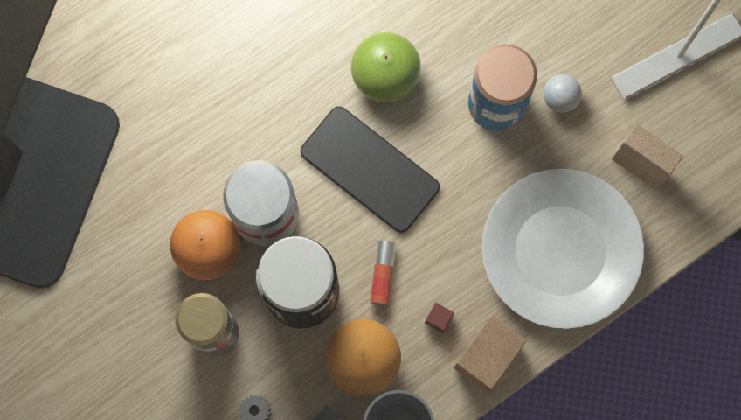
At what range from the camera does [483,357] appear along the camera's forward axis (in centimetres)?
154.9

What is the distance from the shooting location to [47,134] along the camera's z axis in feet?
5.41

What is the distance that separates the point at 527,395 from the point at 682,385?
0.25 meters

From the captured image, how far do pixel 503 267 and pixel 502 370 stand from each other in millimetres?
126

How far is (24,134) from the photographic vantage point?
5.406 ft

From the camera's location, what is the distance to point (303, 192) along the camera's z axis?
1.64 metres

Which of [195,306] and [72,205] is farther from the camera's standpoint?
[72,205]

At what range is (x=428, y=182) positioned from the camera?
1.64 meters

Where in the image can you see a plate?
(563, 248)

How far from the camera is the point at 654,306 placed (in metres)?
2.35

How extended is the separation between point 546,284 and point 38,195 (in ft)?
1.88

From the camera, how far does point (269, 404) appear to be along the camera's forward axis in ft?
5.23

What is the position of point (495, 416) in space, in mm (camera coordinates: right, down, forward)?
(197, 325, 2321)

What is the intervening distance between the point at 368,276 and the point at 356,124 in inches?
6.77

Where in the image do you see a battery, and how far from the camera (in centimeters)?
[383, 273], 160.4 centimeters

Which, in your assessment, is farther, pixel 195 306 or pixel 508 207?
pixel 508 207

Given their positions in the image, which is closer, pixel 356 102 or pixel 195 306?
pixel 195 306

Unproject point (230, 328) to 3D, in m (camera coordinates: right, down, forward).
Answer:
(-0.145, 0.122, 1.519)

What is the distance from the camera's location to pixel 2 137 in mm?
1558
